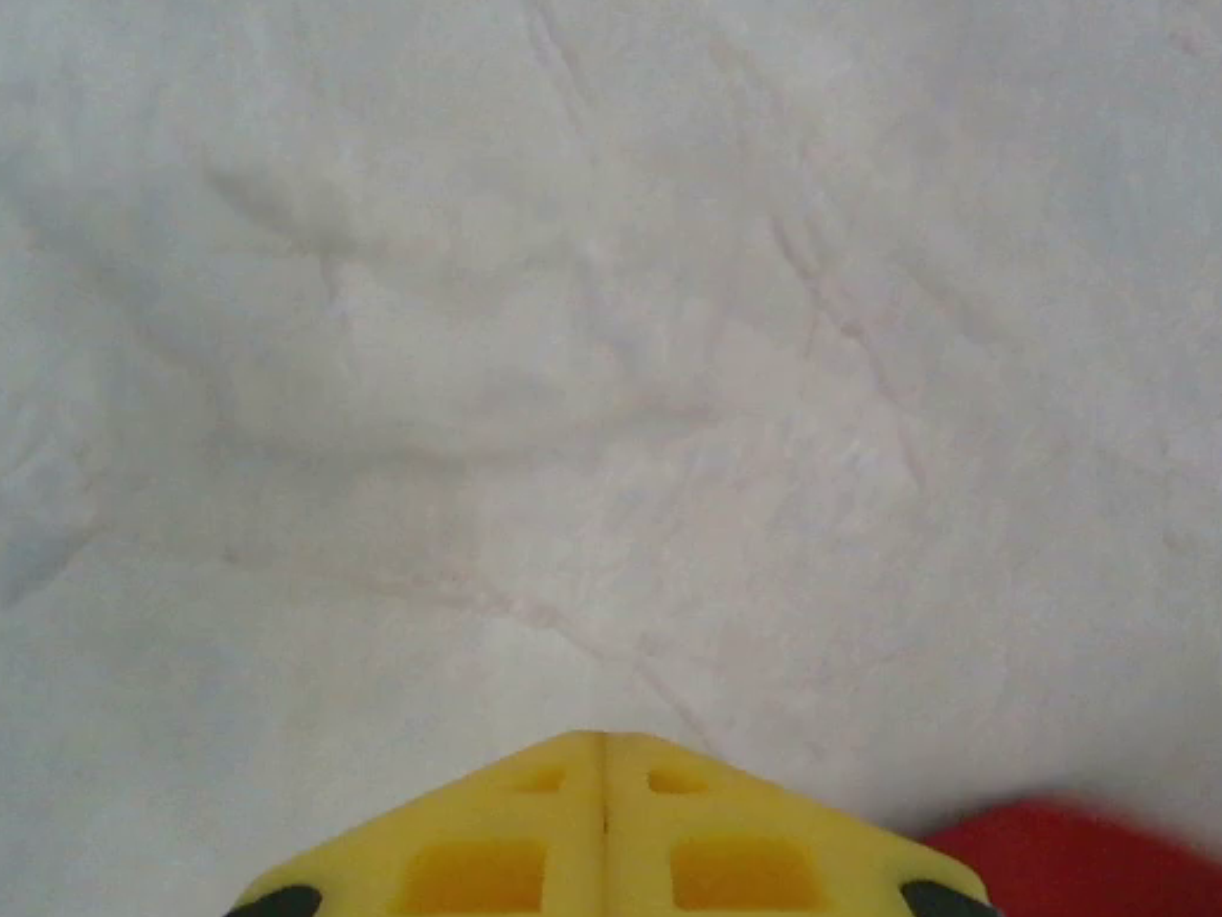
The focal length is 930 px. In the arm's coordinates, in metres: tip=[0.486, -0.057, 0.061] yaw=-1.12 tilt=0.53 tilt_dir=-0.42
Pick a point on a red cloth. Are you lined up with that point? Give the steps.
Red cloth: pixel (1095, 868)
Going straight down, the gripper lands at: (495, 662)
Gap right in the image ≈ 0.095 m
Gap up in the image ≈ -0.044 m
Image right, in the arm's axes = (cos(yaw), sin(yaw)) = (cos(-1.12), sin(-1.12)) = (0.436, -0.900)
Image up, in the arm's axes = (-sin(yaw), cos(yaw)) = (0.900, 0.436)
Move = gap right · image right + gap up · image up = 0.095 · (0.436, -0.900) + (-0.044) · (0.900, 0.436) = (0.002, -0.105) m
Goal = tip + move = (0.486, -0.057) + (0.002, -0.105) = (0.488, -0.162) m
Length of the move = √(0.002² + (-0.105)²) = 0.105 m
Lined up (within 0.02 m)? 0.105 ≥ 0.02, so no
